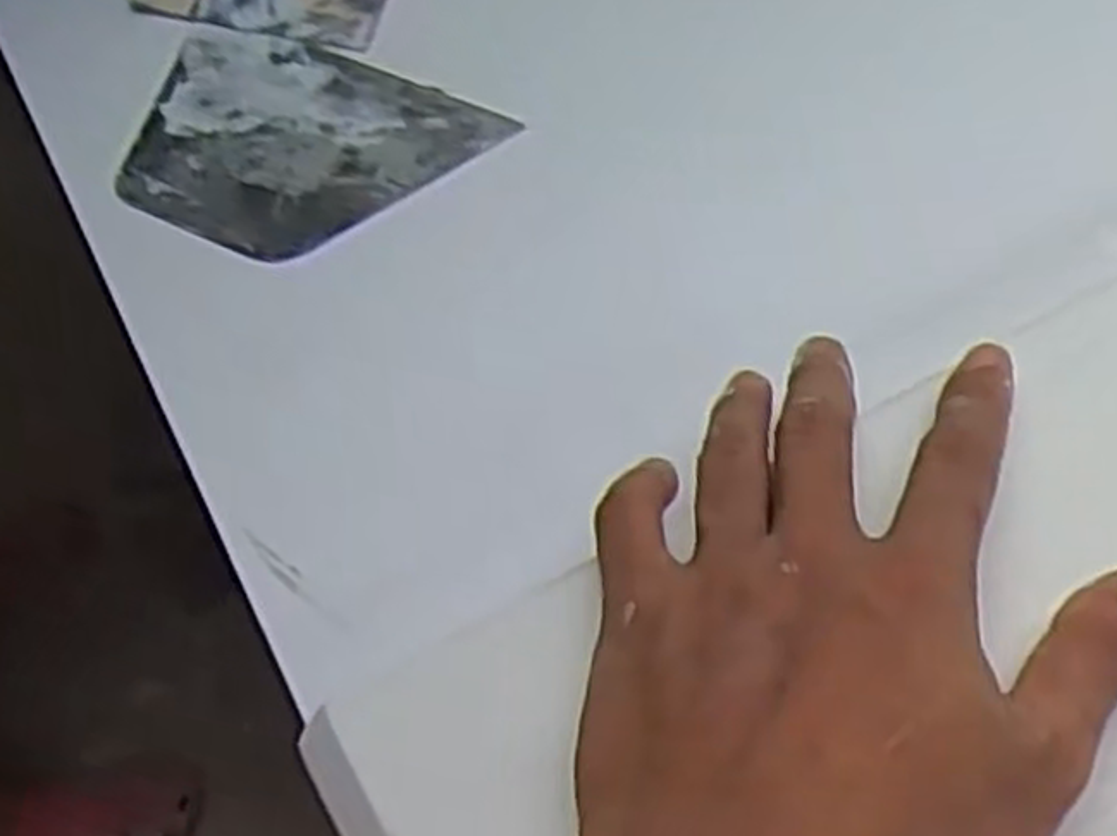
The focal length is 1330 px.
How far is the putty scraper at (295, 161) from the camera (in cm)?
48.7
